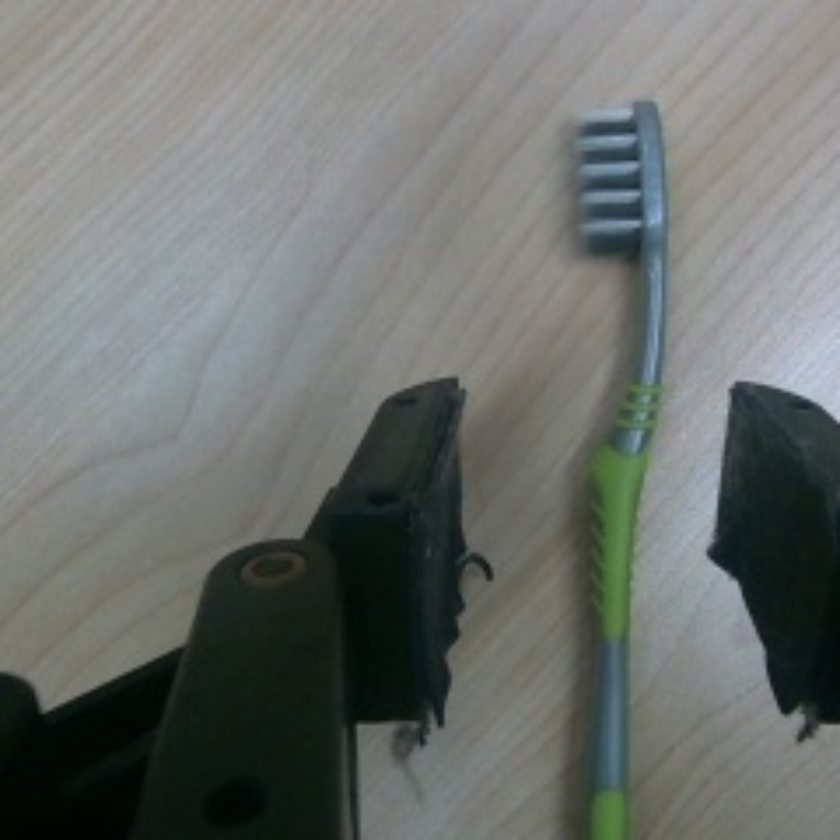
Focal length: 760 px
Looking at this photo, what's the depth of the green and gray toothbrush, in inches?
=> Approx. 5.9 inches
